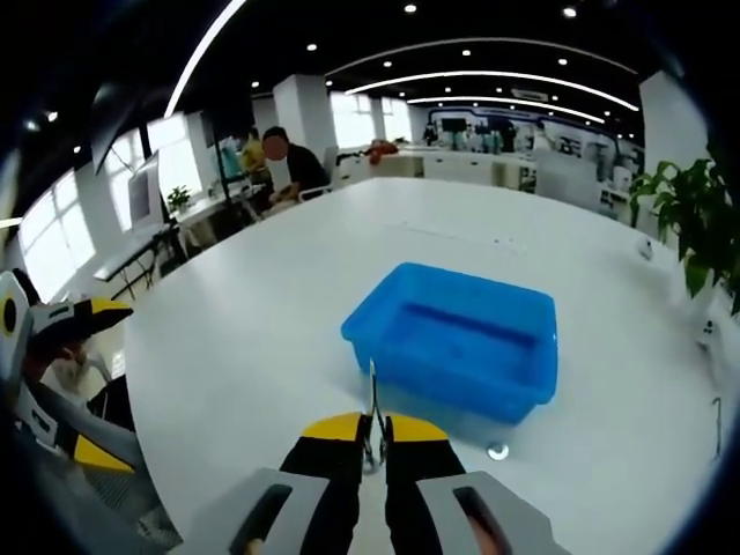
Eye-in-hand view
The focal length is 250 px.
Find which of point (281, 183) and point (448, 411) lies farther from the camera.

Point (281, 183) is more distant.

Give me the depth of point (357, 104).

The depth is 447 cm.

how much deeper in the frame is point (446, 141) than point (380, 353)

Around 428 cm, I think.

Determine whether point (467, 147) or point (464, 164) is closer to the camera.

point (464, 164)

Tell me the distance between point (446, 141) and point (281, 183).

approx 408 cm

